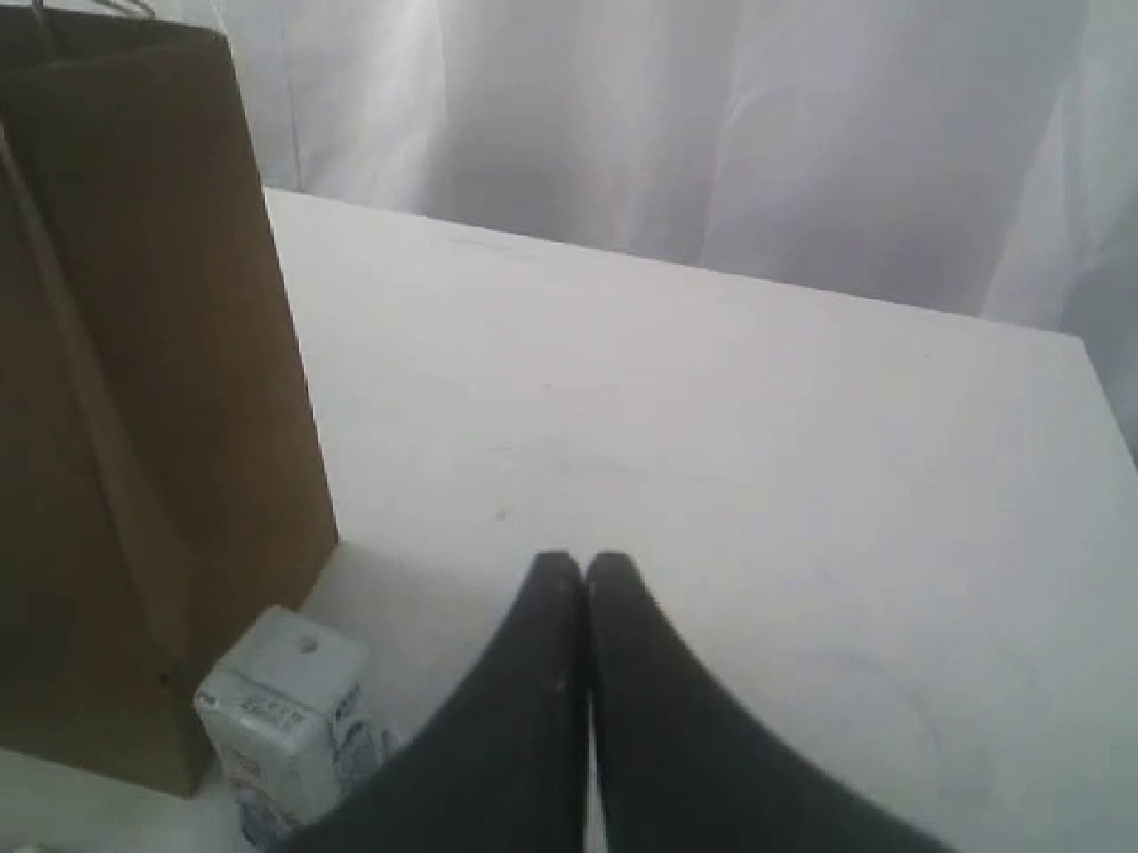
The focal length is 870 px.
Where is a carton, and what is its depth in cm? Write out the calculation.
Position in the image: (287, 720)
Edge pixels: (214, 748), (363, 689)
Size in the image = sqrt((363 - 214)**2 + (748 - 689)**2) = 160 px
Actual size ~ 5.2 cm
Depth = focal length * actual size / size in the image = 870 * 5.2 / 160 = 28.3 cm
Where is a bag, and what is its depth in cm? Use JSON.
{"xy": [144, 391], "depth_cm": 27.9}
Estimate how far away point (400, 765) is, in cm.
7.1
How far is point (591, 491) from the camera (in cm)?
51.3
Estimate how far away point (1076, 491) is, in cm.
54.5
